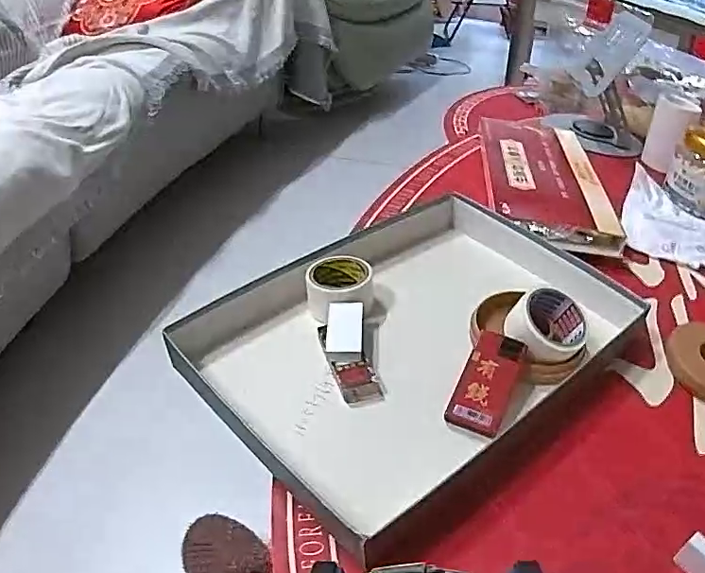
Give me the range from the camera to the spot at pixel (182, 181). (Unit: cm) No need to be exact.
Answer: 156 cm
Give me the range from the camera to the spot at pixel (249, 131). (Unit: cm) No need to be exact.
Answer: 184 cm
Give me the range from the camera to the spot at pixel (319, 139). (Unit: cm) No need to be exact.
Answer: 180 cm
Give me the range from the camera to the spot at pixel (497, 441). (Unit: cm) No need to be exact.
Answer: 30 cm
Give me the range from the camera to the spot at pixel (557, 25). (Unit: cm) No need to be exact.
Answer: 90 cm
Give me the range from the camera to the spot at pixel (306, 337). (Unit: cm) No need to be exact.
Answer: 41 cm
